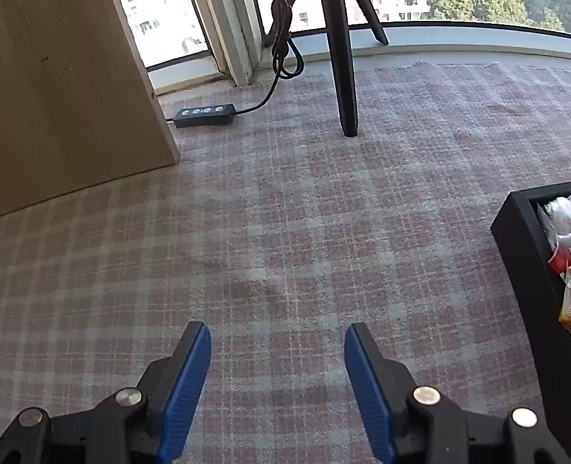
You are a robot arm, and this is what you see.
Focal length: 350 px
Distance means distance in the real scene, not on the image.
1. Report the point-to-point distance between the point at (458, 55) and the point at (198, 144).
Roughly 33.7 cm.
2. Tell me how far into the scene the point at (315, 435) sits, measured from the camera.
About 18.9 cm.
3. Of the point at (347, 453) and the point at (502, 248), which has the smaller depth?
The point at (347, 453) is closer.
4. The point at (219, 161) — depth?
Roughly 31.8 cm.
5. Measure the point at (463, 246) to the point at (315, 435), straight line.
Best guess: 16.9 cm.
